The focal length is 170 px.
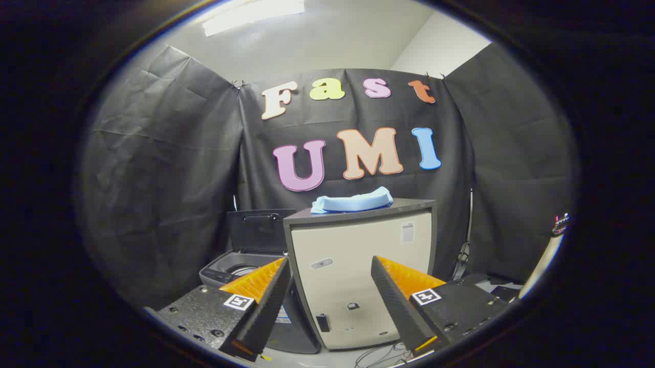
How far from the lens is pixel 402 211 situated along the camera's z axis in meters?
0.36

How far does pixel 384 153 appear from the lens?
833mm

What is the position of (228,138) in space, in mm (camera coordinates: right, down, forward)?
(-577, -336, 762)

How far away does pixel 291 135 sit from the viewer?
864mm

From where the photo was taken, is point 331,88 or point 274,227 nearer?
point 274,227

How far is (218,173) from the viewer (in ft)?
2.32

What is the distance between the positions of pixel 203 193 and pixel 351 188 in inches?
29.00

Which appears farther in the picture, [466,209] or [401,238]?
[466,209]

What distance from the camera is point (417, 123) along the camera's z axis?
843 mm

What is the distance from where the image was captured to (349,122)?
847 mm

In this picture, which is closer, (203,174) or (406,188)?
(203,174)

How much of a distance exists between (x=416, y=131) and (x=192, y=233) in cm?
130.5

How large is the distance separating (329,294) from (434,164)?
0.90 meters

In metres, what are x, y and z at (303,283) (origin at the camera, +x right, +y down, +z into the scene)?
(-0.074, 0.272, 0.363)

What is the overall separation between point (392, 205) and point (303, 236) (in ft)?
0.77

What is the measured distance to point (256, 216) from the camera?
0.67 m

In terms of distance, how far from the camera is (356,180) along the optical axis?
2.791 feet

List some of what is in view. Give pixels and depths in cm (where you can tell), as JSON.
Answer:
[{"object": "cream cabinet", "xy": [361, 276], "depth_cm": 36.3}, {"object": "grey top-loading washing machine", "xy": [233, 273]}, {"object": "folded light blue cloth", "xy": [353, 201], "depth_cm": 37.6}]
